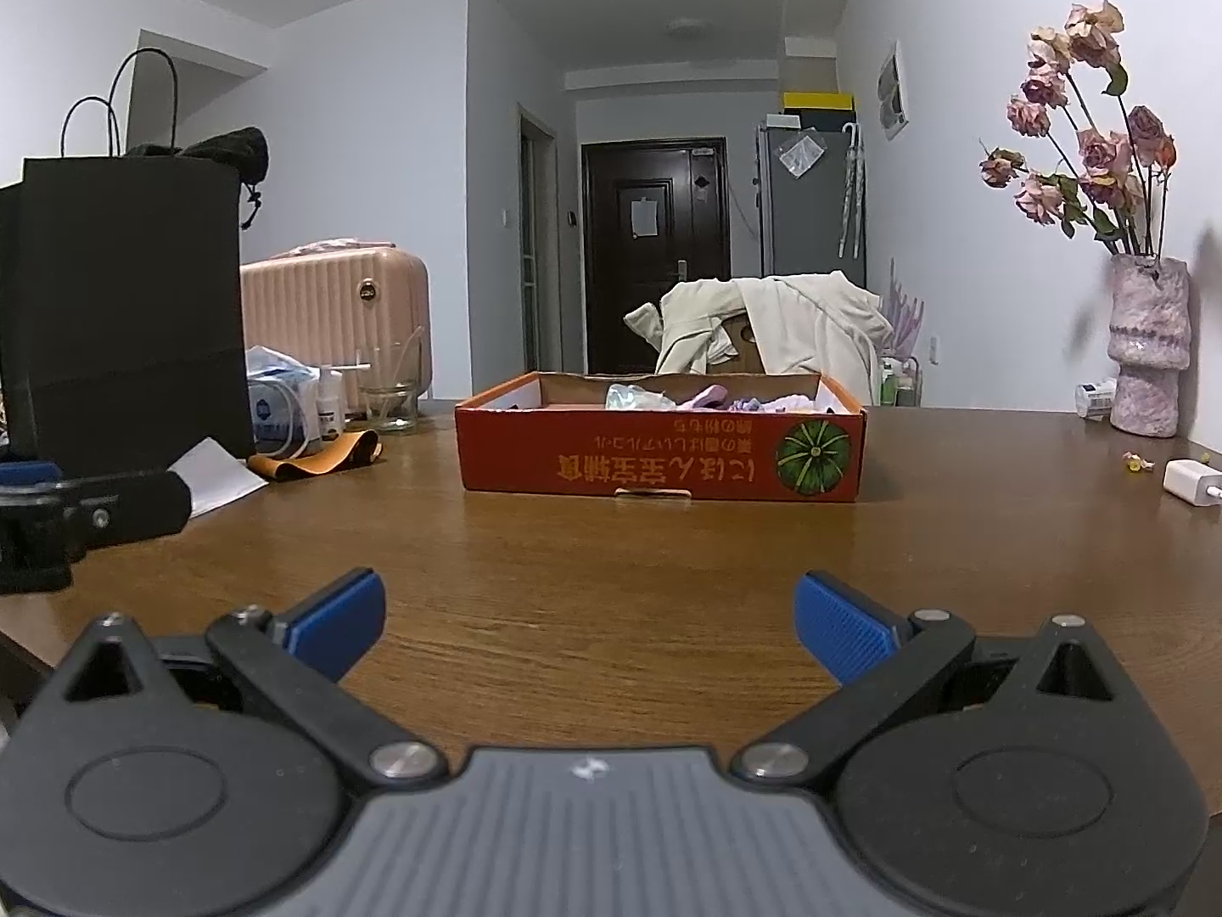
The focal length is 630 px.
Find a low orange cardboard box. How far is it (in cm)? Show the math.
Location: (540, 431)
Edge pixels: (457, 435), (864, 438)
Span in pixels = √((864 - 457)² + (438 - 435)²) = 407 px
Actual span ≈ 32.4 cm
Depth = focal length × actual span / span in pixels = 630 × 32.4 / 407 = 50.2 cm
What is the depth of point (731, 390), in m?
0.676
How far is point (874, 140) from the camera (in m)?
2.543
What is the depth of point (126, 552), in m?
0.375
